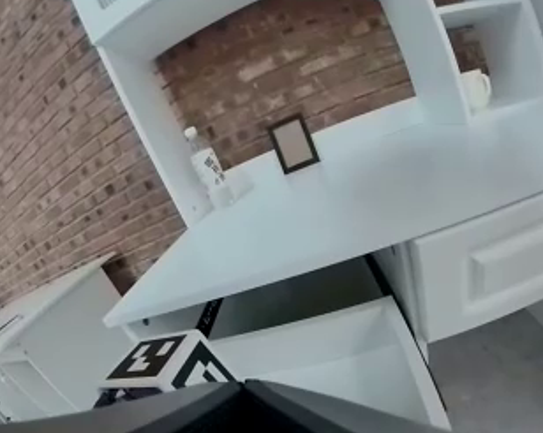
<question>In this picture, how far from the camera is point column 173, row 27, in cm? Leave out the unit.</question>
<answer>61.0</answer>
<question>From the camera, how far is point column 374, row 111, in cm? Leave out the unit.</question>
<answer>72.6</answer>
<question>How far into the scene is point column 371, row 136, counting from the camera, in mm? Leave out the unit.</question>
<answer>743</answer>
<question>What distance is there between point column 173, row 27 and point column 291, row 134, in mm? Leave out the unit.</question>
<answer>436</answer>
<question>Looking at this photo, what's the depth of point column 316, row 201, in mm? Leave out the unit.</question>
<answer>424</answer>
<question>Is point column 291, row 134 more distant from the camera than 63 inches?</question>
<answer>no</answer>
